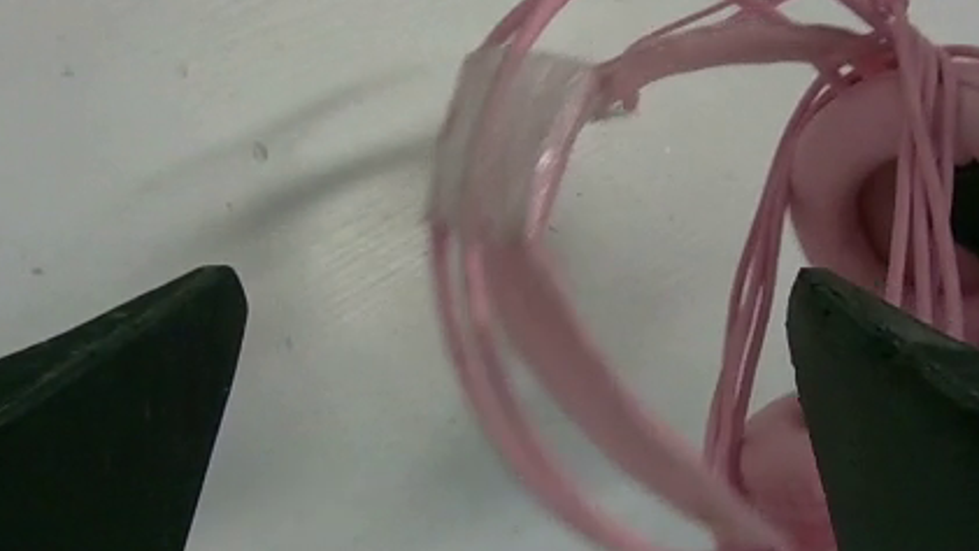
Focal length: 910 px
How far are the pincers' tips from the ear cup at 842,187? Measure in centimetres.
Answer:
16 cm, roughly.
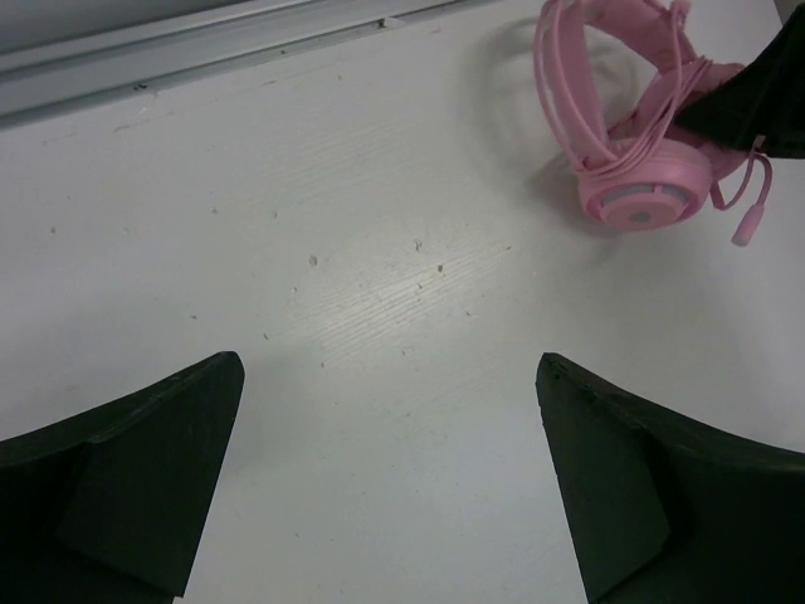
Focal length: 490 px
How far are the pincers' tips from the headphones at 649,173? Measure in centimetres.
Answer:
33 cm, roughly.
